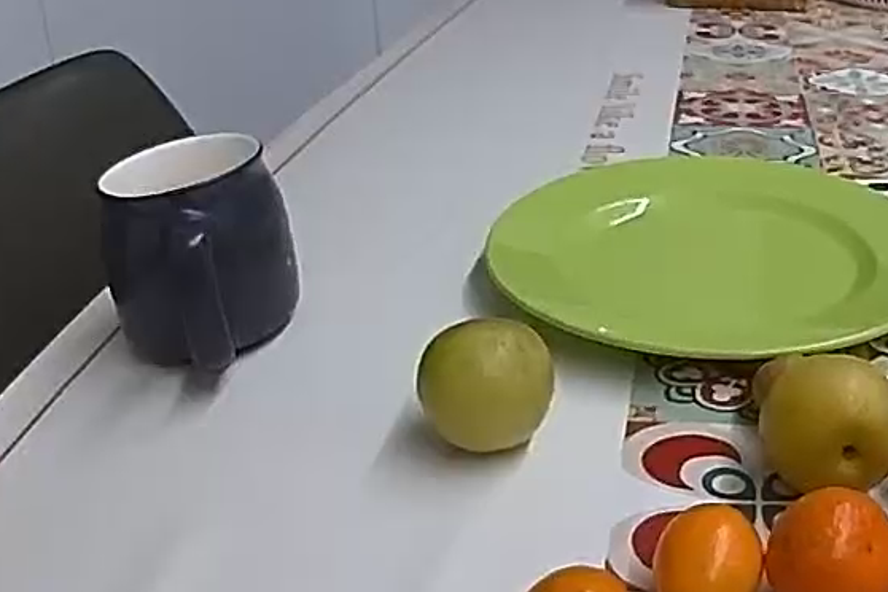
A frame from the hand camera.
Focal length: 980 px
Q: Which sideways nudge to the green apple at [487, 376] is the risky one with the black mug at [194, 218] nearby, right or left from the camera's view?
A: left
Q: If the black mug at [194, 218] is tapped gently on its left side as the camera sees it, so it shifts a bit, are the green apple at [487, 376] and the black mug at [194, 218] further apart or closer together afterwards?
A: closer together
